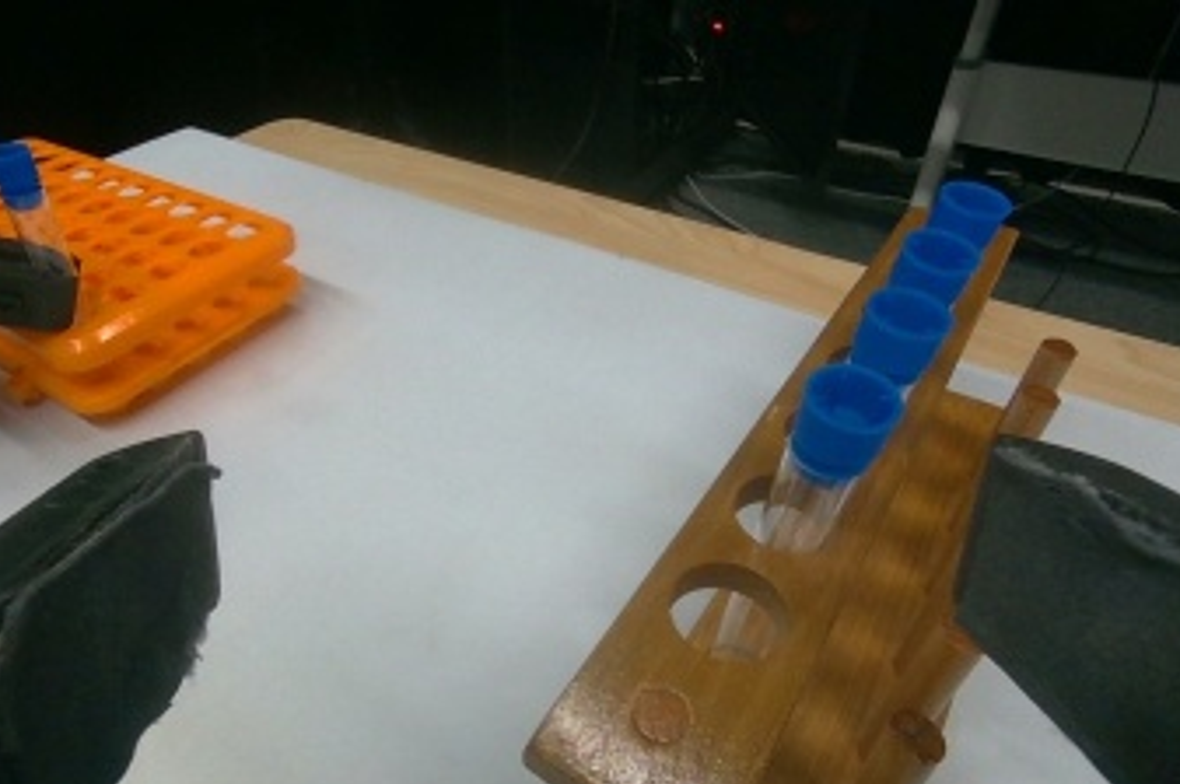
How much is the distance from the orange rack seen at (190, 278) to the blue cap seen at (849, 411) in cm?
Around 28.3 cm, point to point.
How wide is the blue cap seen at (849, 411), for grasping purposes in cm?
That'd be about 1.4 cm.
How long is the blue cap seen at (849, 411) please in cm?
2.0 cm.
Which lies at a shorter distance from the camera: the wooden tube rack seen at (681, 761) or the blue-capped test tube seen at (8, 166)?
The wooden tube rack.
